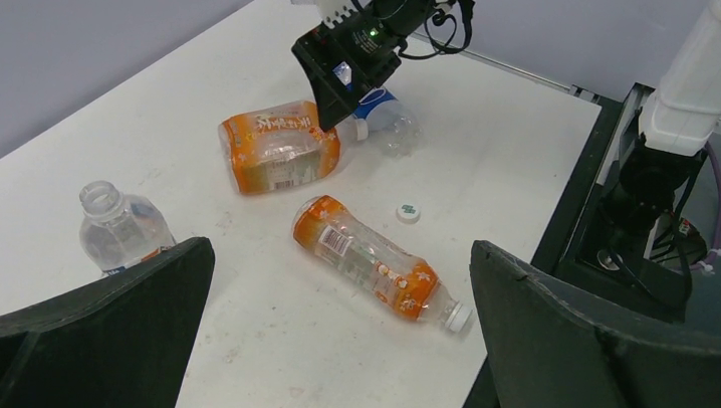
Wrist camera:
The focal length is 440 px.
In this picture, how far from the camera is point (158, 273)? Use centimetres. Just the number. 10.9
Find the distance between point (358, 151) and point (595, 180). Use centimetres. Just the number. 34.1
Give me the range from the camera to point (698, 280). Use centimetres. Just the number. 52.4
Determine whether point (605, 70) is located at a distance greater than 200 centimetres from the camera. no
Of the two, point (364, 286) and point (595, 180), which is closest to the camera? point (364, 286)
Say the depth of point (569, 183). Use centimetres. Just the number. 61.6
